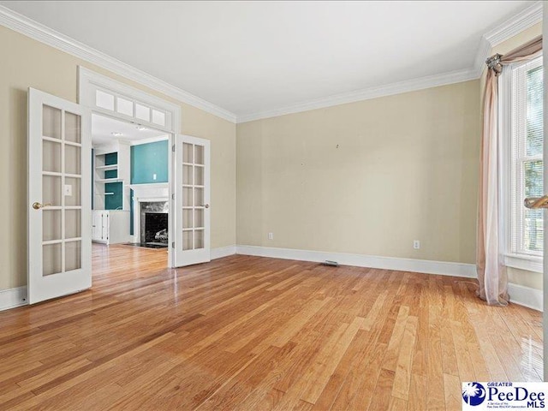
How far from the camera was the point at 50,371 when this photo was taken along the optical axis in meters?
1.57

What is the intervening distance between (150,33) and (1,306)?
117 inches

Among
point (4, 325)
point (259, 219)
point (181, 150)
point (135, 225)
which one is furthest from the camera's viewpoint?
point (135, 225)

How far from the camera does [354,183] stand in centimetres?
435

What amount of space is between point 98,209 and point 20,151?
19.6 feet

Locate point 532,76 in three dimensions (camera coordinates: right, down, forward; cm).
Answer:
(253, -126, 266)

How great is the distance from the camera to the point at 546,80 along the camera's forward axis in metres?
0.69

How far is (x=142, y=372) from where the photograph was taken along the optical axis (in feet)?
5.08

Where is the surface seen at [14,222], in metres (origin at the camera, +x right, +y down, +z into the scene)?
(-2.50, 0.16, 2.62)

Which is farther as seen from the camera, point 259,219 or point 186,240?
point 259,219

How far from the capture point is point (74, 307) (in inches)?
101

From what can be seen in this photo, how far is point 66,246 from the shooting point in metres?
2.94

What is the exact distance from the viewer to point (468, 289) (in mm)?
3117

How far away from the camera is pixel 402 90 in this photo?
399 cm

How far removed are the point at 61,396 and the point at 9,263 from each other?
1922 millimetres

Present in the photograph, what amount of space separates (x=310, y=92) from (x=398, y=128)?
4.82ft

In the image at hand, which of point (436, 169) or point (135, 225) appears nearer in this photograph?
point (436, 169)

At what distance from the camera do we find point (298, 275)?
3.79m

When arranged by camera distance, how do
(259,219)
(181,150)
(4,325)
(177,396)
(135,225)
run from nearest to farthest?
(177,396), (4,325), (181,150), (259,219), (135,225)

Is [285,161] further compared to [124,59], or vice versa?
[285,161]

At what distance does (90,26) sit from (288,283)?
3.48 meters

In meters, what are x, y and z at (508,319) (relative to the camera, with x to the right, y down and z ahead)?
(1.99, 0.97, 2.31)

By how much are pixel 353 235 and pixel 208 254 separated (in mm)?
2438
